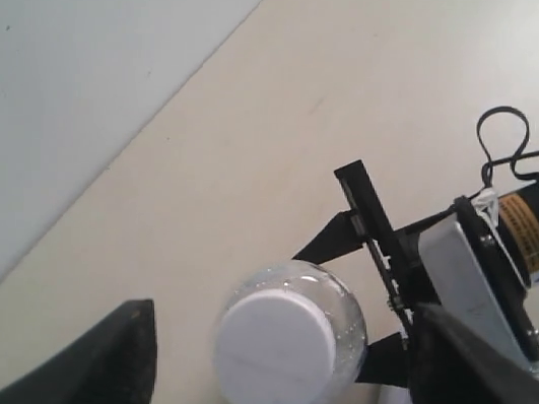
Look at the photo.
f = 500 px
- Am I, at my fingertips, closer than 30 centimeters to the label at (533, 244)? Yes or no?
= yes
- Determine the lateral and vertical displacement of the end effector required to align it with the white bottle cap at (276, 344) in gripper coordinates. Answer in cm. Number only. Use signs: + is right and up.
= -0.3, -2.1
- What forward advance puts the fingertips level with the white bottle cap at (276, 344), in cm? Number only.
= 2.7
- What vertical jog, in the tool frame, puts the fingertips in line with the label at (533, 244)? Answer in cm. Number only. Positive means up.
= -4.1
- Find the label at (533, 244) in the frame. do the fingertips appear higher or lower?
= lower
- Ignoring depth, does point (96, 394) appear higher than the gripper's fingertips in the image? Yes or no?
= no
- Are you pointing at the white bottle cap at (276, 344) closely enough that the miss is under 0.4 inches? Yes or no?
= no
